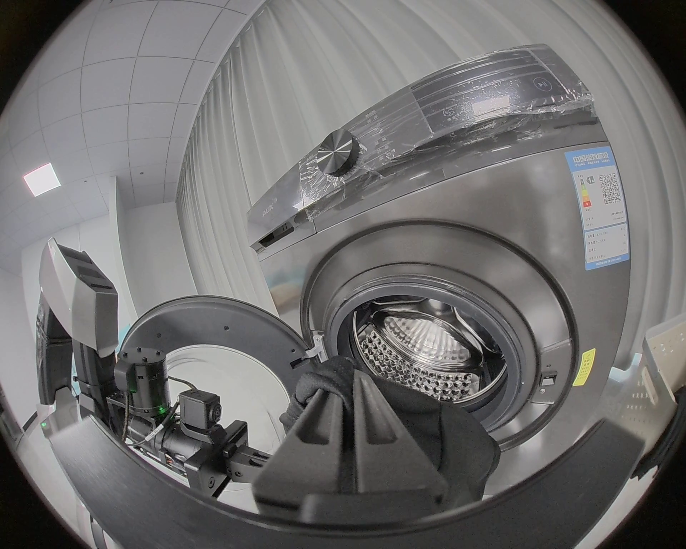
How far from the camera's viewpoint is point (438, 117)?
139mm

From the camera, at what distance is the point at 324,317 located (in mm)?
351

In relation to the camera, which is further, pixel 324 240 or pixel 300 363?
pixel 300 363

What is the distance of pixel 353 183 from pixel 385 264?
0.112m

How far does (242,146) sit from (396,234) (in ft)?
4.441

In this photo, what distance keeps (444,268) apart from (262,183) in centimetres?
109.8

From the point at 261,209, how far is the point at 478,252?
15.08 inches

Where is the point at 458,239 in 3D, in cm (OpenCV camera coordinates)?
(12.2, -3.7, 17.6)

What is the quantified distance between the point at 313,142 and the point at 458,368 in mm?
1060

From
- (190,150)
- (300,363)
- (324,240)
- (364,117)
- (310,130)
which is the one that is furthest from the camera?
(190,150)

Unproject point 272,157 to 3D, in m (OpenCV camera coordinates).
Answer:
(-0.385, -0.628, 0.862)

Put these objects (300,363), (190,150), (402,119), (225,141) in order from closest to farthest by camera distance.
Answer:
(402,119)
(300,363)
(225,141)
(190,150)

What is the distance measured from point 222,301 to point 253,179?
100.1cm

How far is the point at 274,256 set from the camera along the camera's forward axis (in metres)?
0.373

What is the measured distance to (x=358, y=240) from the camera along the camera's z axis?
0.249 meters

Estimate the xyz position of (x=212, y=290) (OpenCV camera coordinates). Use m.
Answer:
(-1.852, 0.229, 2.268)

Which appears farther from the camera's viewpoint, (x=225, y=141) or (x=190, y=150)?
(x=190, y=150)

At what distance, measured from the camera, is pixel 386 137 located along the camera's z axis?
0.580ft

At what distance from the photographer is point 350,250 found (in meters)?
0.263

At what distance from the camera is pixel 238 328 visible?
0.998 ft

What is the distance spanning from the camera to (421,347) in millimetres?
554

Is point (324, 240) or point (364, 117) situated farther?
point (324, 240)

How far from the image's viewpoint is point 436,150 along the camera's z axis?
153 millimetres
